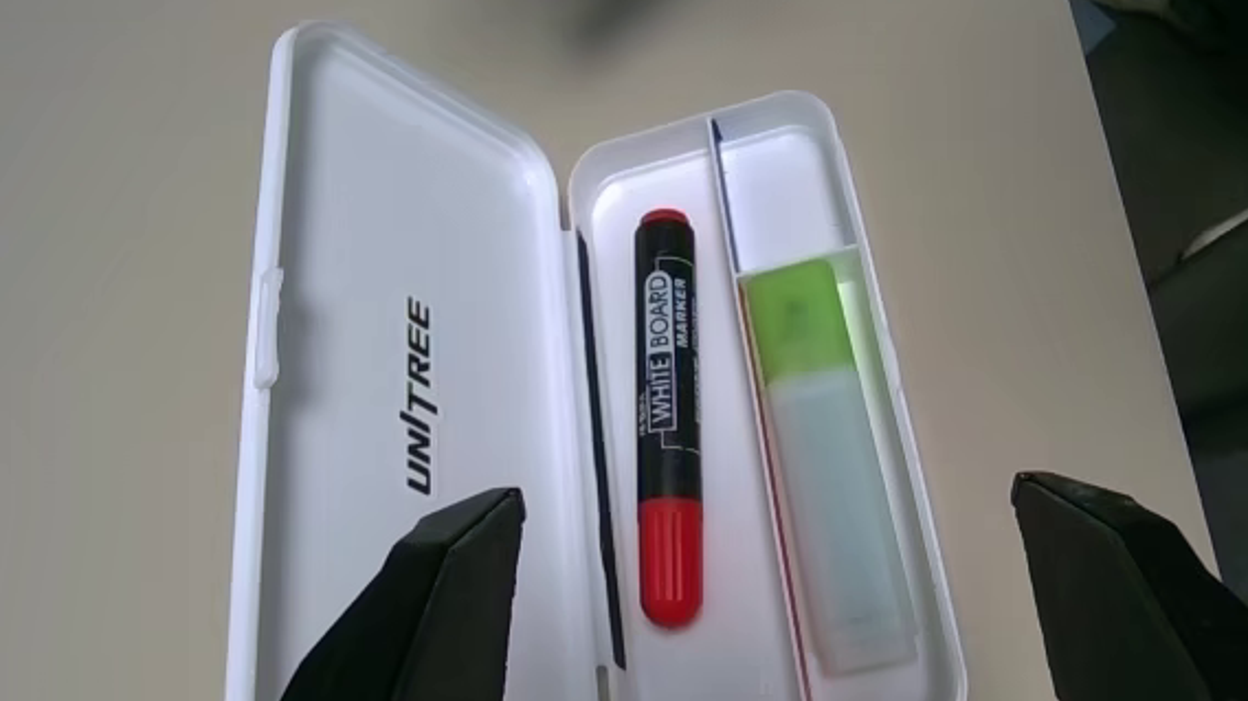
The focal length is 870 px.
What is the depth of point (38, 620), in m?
0.275
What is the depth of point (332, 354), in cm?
20.0
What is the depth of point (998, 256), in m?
0.244
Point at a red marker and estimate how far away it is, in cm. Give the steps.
Position in the image: (671, 442)
Edge pixels: (635, 420), (697, 419)
Span in pixels = √((697 − 635)² + (420 − 419)²) = 62 px
Real span ≈ 1.7 cm
Distance = focal length × real span ÷ span in pixels = 870 × 1.7 ÷ 62 = 23.9 cm
